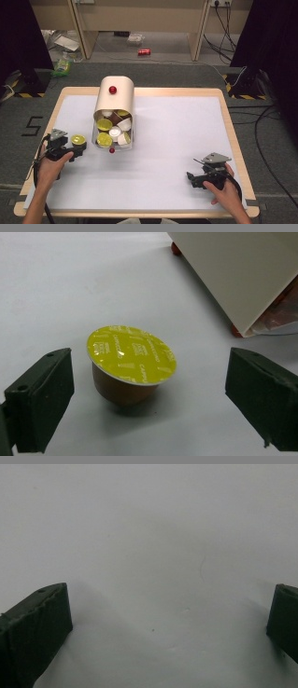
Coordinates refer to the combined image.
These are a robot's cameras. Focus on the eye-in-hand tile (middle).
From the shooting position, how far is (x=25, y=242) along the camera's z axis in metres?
0.220

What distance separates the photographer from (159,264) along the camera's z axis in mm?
225

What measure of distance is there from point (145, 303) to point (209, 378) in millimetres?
87

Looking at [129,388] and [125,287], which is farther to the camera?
[125,287]

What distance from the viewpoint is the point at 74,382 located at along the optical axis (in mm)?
137

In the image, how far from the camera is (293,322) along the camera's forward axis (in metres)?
0.151

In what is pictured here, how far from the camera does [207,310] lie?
0.194 meters

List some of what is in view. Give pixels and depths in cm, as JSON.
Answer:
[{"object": "coffee capsule", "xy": [131, 356], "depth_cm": 11.3}]

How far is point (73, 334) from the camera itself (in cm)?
15.9

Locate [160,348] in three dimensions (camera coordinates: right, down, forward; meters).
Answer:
(0.007, 0.003, 0.126)

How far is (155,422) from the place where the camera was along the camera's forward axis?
13.1 centimetres

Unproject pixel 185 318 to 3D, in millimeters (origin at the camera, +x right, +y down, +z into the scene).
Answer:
(33, -23, 185)

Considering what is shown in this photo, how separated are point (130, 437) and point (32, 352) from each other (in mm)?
93

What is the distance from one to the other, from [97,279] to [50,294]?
47 millimetres

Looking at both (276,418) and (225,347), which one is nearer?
(276,418)

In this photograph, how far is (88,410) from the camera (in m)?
0.129

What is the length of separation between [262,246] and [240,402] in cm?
9.4

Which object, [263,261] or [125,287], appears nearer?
[263,261]
